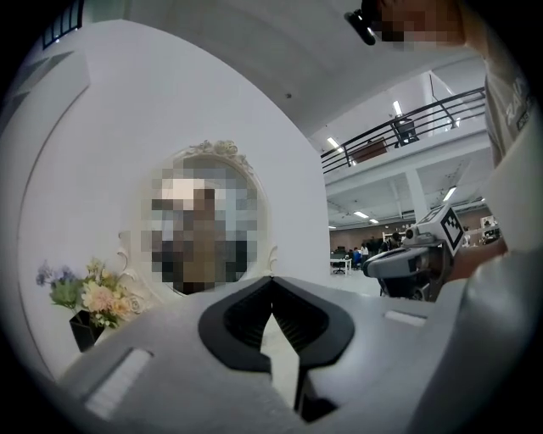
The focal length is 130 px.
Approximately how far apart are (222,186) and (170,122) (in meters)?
0.415

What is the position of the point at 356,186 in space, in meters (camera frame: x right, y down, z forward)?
(2.073, -0.673, 2.746)

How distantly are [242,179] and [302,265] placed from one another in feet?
2.071

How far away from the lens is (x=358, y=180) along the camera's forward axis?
2.671 metres

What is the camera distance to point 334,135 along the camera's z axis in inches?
160.22

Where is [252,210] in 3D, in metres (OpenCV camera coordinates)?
(-0.095, -0.020, 0.638)

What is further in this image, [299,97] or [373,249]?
[373,249]

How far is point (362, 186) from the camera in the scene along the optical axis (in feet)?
8.978

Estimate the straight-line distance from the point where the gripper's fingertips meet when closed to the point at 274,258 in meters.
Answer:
0.539

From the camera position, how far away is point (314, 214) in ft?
3.187

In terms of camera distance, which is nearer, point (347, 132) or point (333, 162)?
point (333, 162)

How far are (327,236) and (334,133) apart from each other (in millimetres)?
4760

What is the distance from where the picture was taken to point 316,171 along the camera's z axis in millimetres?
1142

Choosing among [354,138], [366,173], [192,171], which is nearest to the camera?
[192,171]

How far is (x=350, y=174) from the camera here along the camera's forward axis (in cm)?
275.6

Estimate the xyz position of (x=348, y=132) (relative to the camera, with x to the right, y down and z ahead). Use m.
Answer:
(2.807, -2.999, 3.801)

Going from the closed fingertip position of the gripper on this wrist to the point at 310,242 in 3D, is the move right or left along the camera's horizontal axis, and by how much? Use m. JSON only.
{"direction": "right", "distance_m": 0.264}

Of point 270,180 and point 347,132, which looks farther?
point 347,132

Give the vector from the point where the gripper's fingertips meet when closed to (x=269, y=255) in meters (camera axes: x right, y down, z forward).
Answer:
(-0.018, 0.147, 0.498)

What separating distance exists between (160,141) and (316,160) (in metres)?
1.250

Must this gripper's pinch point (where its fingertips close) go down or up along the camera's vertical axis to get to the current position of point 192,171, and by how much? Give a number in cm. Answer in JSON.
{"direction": "up", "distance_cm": 23.7}

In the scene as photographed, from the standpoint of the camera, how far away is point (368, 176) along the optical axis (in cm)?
246.1

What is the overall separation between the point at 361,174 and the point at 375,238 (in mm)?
4333

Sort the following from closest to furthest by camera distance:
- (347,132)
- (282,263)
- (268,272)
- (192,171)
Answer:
1. (192,171)
2. (268,272)
3. (282,263)
4. (347,132)

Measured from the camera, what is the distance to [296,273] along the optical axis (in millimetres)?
728

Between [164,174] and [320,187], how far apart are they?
1139 millimetres

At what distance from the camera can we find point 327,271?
0.969 metres
